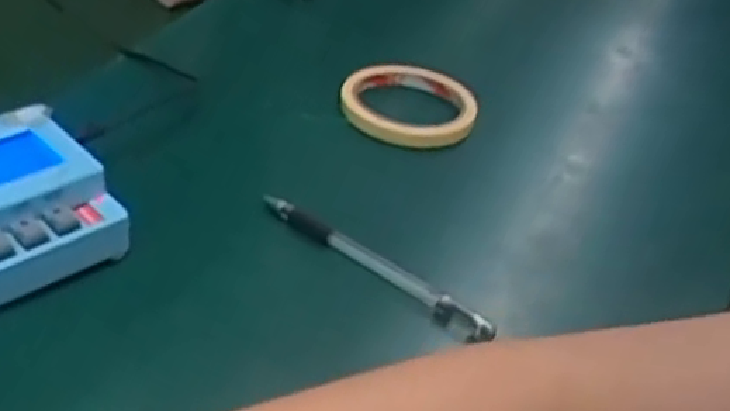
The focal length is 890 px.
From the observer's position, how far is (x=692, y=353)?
331mm

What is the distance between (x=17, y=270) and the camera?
1.409 feet

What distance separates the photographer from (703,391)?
0.319m

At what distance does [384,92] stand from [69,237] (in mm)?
293

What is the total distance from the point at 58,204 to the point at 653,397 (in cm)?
29.9

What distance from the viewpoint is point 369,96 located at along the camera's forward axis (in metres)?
0.664

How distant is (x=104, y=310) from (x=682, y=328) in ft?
1.333

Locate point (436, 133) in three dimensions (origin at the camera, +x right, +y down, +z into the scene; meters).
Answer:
(0.048, -0.049, 0.596)

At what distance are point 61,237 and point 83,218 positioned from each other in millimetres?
23

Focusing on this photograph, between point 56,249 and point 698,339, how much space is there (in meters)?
0.297

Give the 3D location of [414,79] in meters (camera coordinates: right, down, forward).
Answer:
(0.036, -0.093, 0.658)

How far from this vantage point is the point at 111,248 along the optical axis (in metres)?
0.465

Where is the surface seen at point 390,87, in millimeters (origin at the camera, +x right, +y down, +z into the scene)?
(19, -87, 662)

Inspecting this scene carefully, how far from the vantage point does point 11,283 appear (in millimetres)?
429

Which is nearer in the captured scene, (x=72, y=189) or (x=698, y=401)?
(x=698, y=401)

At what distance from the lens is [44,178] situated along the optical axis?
455 millimetres

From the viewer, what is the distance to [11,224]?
17.16 inches

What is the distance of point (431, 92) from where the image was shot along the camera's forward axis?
0.665 metres

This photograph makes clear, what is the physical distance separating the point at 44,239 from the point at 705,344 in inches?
12.08

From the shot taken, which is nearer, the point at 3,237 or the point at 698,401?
the point at 698,401
